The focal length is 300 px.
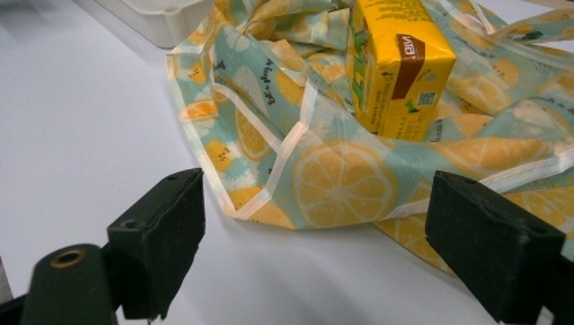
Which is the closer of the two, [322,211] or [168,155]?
[322,211]

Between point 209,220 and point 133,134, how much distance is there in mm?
101

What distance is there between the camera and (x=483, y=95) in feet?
0.659

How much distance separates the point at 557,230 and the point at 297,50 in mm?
234

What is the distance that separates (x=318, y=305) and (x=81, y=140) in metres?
0.205

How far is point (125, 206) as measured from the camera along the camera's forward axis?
7.04 inches

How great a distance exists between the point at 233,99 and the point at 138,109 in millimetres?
94

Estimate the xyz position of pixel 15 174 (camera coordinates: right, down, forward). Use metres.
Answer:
(-0.186, 0.008, 0.201)

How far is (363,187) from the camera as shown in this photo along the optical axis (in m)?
0.132

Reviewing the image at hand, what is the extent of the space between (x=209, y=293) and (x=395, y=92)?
14.6 cm

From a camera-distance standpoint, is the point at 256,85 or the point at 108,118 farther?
the point at 108,118

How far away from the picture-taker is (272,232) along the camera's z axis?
0.163 meters

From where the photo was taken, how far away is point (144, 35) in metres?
0.304

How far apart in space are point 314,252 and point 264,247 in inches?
1.05

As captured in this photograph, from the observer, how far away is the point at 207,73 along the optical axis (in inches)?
9.51

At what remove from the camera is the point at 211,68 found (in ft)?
0.712

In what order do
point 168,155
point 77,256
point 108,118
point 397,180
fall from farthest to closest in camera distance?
1. point 108,118
2. point 168,155
3. point 397,180
4. point 77,256

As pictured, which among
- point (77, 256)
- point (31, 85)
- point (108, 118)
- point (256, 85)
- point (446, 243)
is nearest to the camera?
point (77, 256)

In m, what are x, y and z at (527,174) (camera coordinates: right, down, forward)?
(0.098, 0.005, 0.119)

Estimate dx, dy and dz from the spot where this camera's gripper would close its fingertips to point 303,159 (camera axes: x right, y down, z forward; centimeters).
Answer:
(-0.1, -0.8, 2.9)

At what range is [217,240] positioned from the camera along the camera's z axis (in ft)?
0.532

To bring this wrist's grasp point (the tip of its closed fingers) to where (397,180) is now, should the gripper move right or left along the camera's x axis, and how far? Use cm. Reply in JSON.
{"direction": "right", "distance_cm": 3.9}

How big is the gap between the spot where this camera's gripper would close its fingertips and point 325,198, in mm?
32

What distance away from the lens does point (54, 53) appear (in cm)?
30.7

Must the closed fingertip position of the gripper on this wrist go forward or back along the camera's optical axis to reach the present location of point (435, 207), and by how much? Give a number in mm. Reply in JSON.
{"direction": "back", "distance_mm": 23}

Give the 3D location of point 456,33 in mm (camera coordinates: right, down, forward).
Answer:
(136, -103, 233)

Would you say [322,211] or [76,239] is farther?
[76,239]
